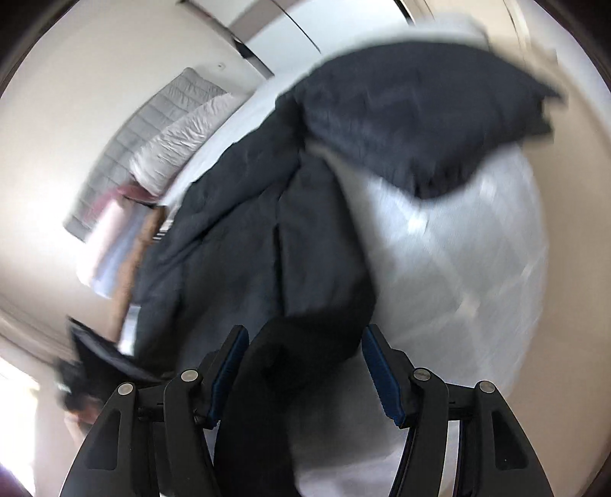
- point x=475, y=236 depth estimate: 0.125 meters
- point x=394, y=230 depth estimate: 0.168 meters
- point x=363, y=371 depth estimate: 0.135 meters
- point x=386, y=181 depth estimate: 0.191 meters
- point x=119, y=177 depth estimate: 1.316 meters
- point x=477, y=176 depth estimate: 0.137 meters
